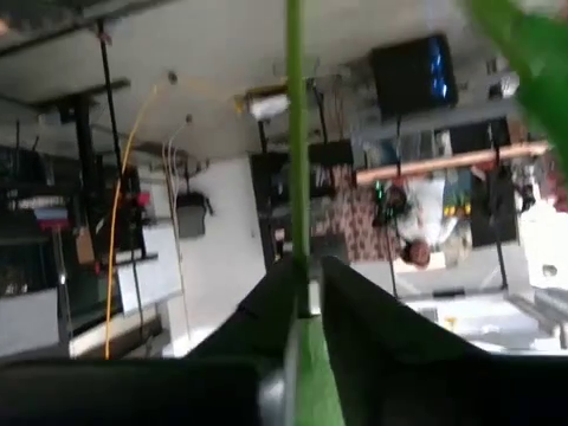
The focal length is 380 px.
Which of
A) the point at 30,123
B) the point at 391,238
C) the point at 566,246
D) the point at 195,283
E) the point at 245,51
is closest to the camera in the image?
the point at 245,51

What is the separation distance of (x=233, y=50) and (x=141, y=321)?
3490 mm

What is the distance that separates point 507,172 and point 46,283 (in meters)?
3.858

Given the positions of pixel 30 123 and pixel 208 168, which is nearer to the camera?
pixel 30 123

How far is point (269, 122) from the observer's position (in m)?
3.571

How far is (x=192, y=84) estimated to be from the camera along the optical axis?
2.562m

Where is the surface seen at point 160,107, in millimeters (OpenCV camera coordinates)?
(-946, -808, 2878)

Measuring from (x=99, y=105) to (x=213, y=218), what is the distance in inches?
105.16

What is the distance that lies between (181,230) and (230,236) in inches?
25.50

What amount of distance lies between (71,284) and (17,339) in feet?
3.105

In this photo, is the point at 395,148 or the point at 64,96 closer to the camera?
the point at 64,96

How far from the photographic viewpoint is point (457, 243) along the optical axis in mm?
3595

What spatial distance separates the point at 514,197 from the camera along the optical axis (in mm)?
2900

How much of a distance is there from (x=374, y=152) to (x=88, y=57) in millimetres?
1999

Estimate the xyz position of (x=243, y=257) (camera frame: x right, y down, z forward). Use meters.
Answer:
(-0.543, 0.581, 5.026)

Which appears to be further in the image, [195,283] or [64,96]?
[195,283]

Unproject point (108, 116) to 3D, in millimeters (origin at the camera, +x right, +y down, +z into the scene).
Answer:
(-1354, -742, 2873)

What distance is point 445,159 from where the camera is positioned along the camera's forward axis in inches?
105.07

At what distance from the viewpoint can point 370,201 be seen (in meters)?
3.329

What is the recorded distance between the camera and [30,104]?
7.890 feet

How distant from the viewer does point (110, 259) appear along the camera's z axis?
1822mm

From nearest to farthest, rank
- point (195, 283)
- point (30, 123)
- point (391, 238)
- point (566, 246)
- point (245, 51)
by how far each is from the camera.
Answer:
point (245, 51) → point (30, 123) → point (391, 238) → point (566, 246) → point (195, 283)

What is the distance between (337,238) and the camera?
275.4cm
